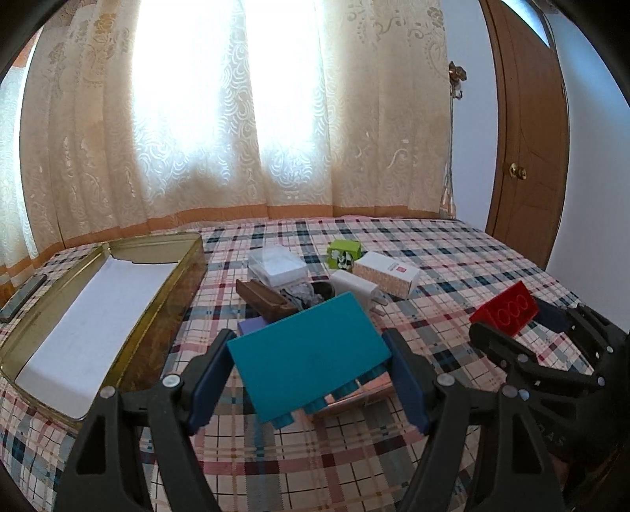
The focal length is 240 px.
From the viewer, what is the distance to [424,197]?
0.555m

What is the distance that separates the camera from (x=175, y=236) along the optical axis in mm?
311

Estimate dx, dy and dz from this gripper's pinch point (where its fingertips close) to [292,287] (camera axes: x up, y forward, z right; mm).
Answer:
(17, 105, -15)

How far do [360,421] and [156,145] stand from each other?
21.58 inches

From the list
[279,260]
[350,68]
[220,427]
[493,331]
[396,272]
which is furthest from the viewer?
[350,68]

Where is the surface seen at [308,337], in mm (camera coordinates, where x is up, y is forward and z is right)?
(-29, 100, 0)

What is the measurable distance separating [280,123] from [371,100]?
202mm

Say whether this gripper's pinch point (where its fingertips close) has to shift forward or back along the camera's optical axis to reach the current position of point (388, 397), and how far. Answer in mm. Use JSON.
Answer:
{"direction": "forward", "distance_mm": 25}

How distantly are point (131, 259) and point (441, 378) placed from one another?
42.2 centimetres

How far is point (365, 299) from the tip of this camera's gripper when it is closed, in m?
0.106

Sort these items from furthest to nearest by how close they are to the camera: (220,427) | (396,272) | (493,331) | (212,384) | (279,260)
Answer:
1. (279,260)
2. (396,272)
3. (220,427)
4. (493,331)
5. (212,384)

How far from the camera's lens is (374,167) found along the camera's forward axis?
493 mm

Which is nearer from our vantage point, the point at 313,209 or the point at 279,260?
the point at 279,260

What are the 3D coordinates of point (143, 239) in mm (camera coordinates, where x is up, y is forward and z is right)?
(47, 312, -258)

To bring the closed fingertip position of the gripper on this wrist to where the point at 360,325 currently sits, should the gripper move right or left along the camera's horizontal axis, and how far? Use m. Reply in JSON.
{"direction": "right", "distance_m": 0.024}

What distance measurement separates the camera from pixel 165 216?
0.458m

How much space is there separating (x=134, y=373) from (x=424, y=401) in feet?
0.576

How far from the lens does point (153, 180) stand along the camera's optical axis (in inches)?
16.00

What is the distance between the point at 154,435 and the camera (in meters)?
0.045

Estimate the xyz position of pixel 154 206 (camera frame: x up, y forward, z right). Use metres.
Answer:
(0.137, 0.433, -0.334)

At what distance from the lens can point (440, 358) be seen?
0.605 feet

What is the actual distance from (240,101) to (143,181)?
10.22 inches

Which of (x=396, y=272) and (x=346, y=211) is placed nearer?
(x=396, y=272)

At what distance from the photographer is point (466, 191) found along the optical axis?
625 millimetres

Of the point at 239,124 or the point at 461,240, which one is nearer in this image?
the point at 239,124

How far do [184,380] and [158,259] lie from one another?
31.8 cm

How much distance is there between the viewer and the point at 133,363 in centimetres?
12.8
